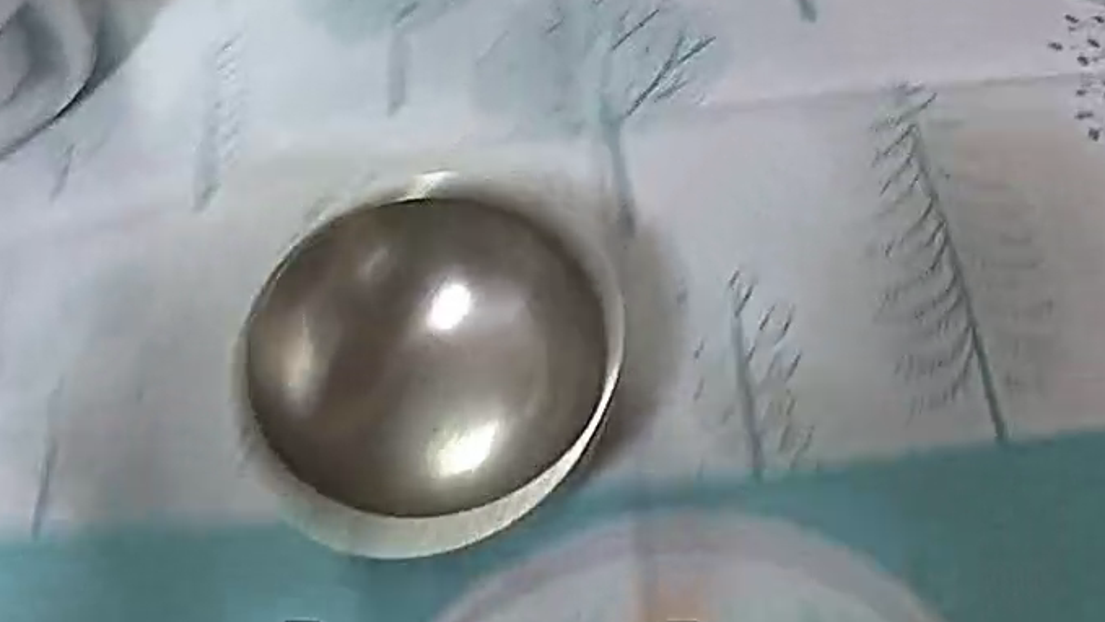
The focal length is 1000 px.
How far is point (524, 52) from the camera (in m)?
0.385
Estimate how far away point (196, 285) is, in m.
0.372
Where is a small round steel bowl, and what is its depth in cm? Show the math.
Location: (433, 368)
Edges: (233, 373), (620, 373)
Size in the image = 620 - 233 = 387 px
Physical size: about 11.3 cm
Depth = focal length * physical size / size in the image = 1000 * 11.3 / 387 = 29.2 cm
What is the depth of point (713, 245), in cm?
33.4
